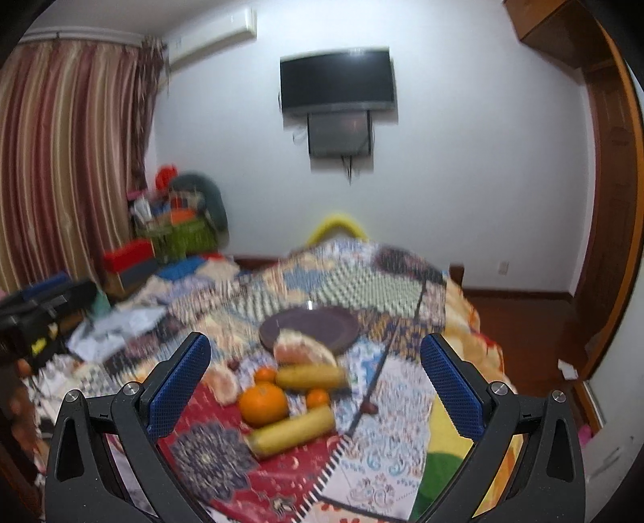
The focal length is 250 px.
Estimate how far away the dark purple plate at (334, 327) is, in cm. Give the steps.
True size ≈ 19.0 cm
Edge pixels: (260, 325), (358, 333)
Apparent size = √((358 - 260)² + (333 - 325)²) = 98 px
Distance from the camera = focal length · true size / apparent size = 250 · 19.0 / 98 = 48.5 cm
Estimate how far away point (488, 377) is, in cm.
32.7
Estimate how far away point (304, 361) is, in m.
0.36
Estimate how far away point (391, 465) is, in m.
0.20
